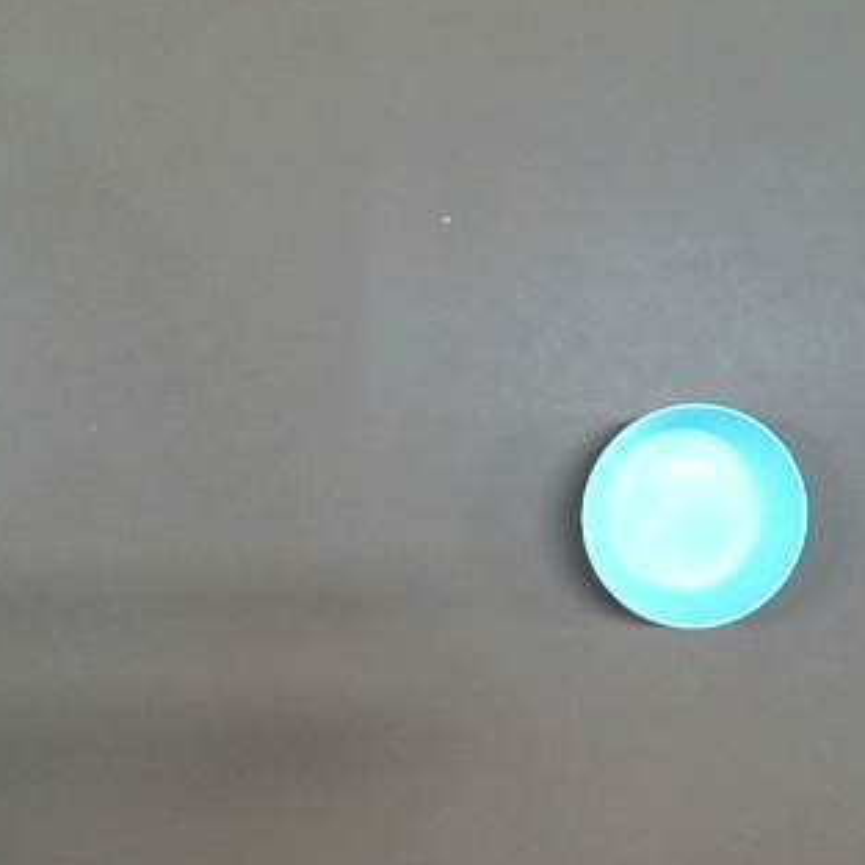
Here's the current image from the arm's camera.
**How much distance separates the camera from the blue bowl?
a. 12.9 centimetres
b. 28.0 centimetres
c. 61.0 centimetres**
c

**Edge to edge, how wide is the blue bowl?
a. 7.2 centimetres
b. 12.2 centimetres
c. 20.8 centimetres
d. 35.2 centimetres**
b

